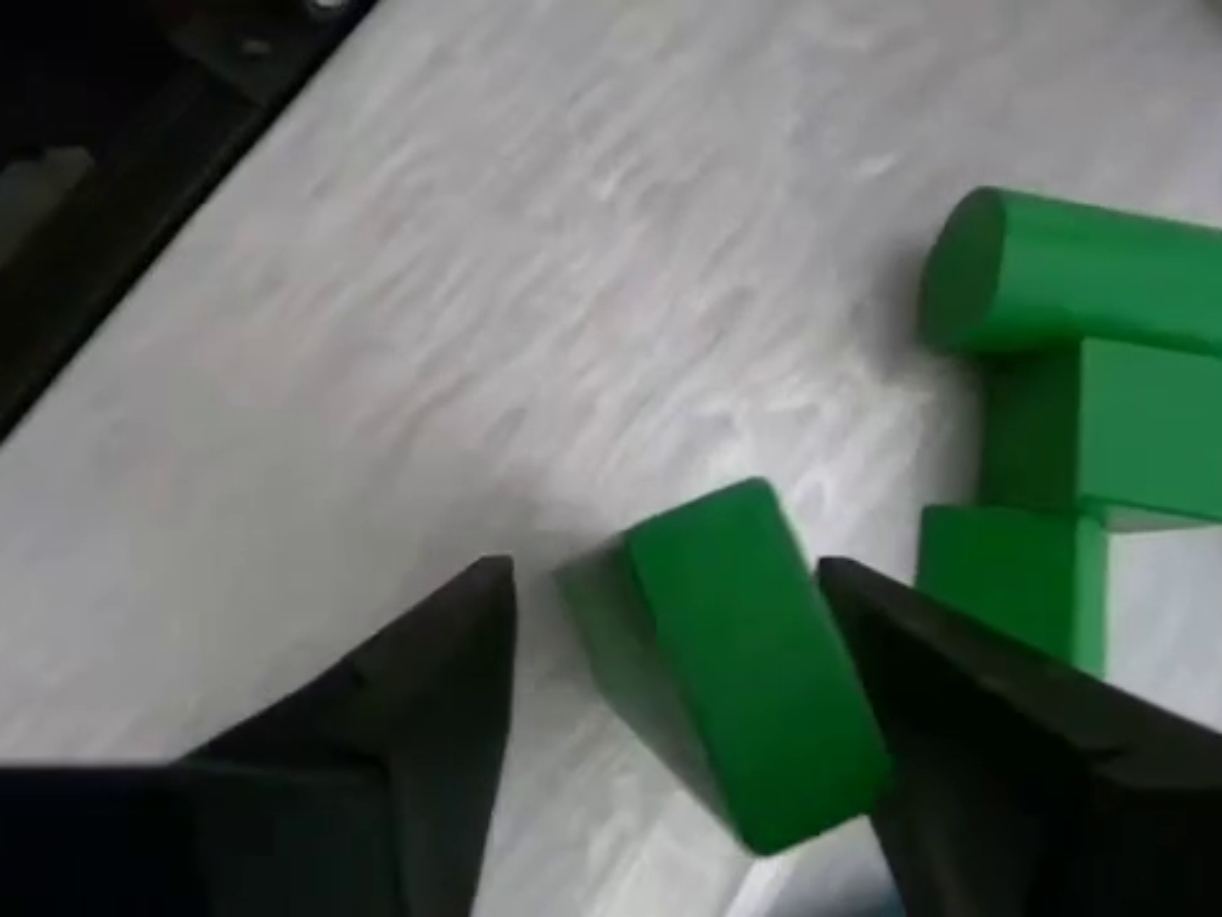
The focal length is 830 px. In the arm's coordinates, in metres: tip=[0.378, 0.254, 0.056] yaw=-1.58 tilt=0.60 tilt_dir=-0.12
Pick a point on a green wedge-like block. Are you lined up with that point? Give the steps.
Green wedge-like block: pixel (742, 666)
Where the gripper would land if lowered straight down: (653, 597)
Offset right in the image ≈ 0.000 m
Offset up in the image ≈ -0.009 m
Image right, in the arm's axes = (cos(yaw), sin(yaw)) = (cos(-1.58), sin(-1.58)) = (-0.009, -1.000)
Image up, in the arm's axes = (-sin(yaw), cos(yaw)) = (1.000, -0.009)
Move = offset right * image right + offset up * image up = 0.000 * (-0.009, -1.000) + (-0.009) * (1.000, -0.009) = (-0.009, 0.000) m
Target = tip + move = (0.378, 0.254) + (-0.009, 0.000) = (0.369, 0.254) m
Distance to move = sqrt((-0.009)^2 + 0.000^2) = 0.009 m
Lined up (within 0.02 m)? 0.009 < 0.02, so yes
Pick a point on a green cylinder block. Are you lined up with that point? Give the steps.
Green cylinder block: pixel (1116, 276)
Where the gripper would land if lowered straight down: (653, 597)
Offset right in the image ≈ 0.088 m
Offset up in the image ≈ 0.059 m
Image right, in the arm's axes = (cos(yaw), sin(yaw)) = (cos(-1.58), sin(-1.58)) = (-0.009, -1.000)
Image up, in the arm's axes = (-sin(yaw), cos(yaw)) = (1.000, -0.009)
Move = offset right * image right + offset up * image up = 0.088 * (-0.009, -1.000) + 0.059 * (1.000, -0.009) = (0.058, -0.089) m
Target = tip + move = (0.378, 0.254) + (0.058, -0.089) = (0.436, 0.165) m
Distance to move = sqrt(0.058^2 + (-0.089)^2) = 0.106 m
Lined up (within 0.02 m)? 0.106 >= 0.02, so no
